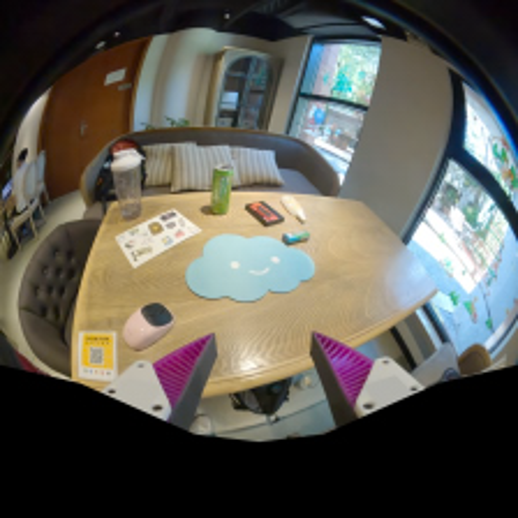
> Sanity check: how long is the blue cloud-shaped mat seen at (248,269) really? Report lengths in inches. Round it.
12 in.
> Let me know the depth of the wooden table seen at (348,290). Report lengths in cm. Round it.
Maybe 48 cm.
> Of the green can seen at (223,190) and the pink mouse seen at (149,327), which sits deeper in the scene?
That's the green can.
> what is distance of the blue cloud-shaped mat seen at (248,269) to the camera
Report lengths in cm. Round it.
About 47 cm from the camera.
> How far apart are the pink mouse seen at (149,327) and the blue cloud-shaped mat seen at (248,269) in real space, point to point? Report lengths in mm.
That's roughly 255 mm.
